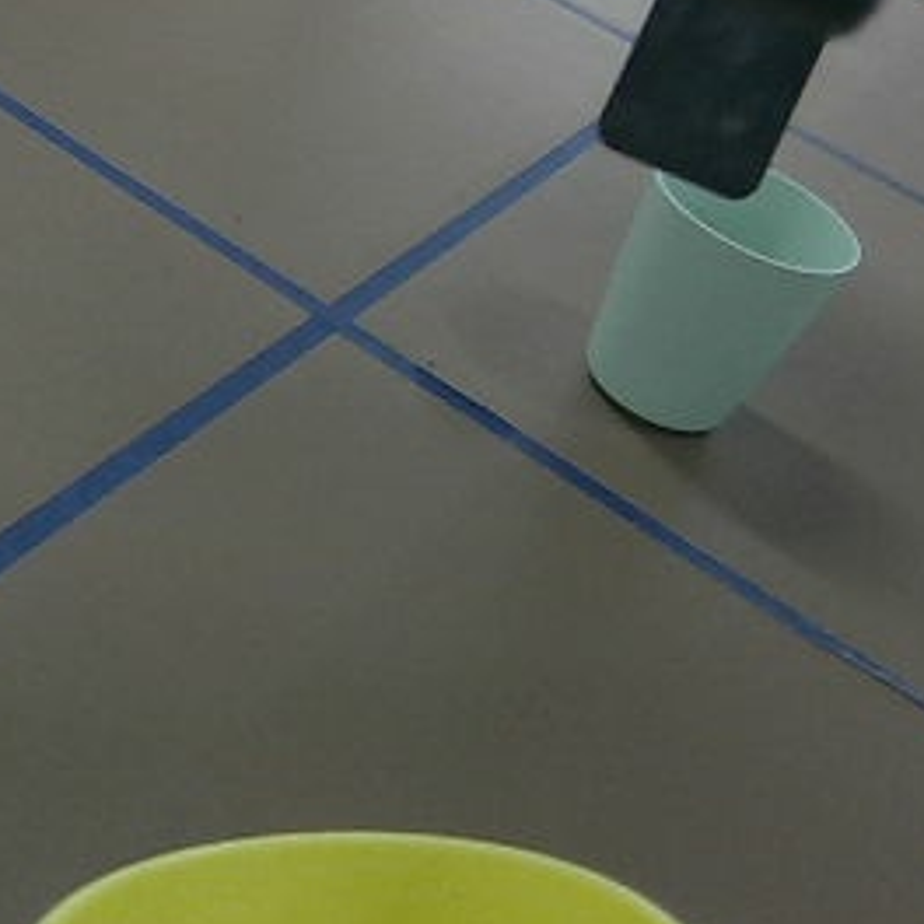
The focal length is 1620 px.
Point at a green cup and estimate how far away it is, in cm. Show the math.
Location: (719, 278)
Opposite edges: (611, 398), (789, 178)
Span in pixels = sqrt((789 - 611)**2 + (398 - 178)**2) = 283 px
Physical span ~ 10.5 cm
Distance from the camera = focal length * physical span / span in pixels = 1620 * 10.5 / 283 = 60.1 cm
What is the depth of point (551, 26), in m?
0.889
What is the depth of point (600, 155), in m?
0.777
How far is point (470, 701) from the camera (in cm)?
45.5
